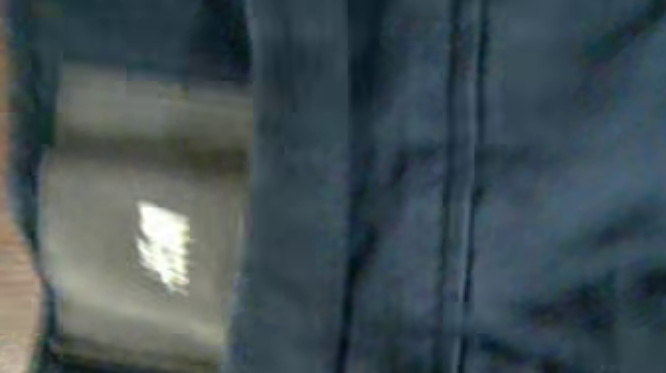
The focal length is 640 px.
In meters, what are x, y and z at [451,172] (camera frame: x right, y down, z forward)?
(0.017, -0.002, 0.092)

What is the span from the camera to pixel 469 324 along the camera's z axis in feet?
0.308

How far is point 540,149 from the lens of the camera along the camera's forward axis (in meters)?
0.091

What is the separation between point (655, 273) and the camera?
9.2 cm

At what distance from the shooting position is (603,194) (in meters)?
0.092

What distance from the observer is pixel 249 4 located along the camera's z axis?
9.1cm

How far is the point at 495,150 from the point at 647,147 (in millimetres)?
24

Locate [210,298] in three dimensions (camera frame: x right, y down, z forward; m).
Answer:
(-0.017, 0.016, 0.095)

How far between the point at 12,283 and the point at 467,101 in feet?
0.232

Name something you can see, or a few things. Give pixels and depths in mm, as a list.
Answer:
- grey label (149,247): 95 mm

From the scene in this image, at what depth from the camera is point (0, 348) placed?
0.102 m

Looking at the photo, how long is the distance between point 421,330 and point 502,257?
0.054 feet

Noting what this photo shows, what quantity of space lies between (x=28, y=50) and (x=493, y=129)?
63mm

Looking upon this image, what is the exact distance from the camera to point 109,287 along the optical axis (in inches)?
3.81

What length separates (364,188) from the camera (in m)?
0.094
